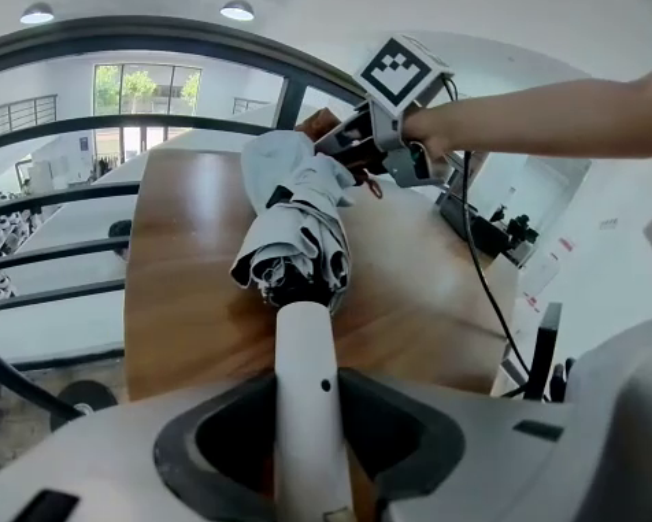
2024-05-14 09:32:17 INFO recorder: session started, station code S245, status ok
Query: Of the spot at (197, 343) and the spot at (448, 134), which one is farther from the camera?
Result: The spot at (448, 134) is farther.
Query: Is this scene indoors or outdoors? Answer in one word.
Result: Indoors
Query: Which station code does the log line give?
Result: The log line gives the station code S245.
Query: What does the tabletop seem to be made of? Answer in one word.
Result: Wood
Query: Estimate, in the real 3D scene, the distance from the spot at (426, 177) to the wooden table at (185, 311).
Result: I'd say 27.1 cm.
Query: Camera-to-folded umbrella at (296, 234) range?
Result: About 12.0 cm.
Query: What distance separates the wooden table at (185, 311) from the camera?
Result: Estimated at 11.5 cm.
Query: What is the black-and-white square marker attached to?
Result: The device held in the hand
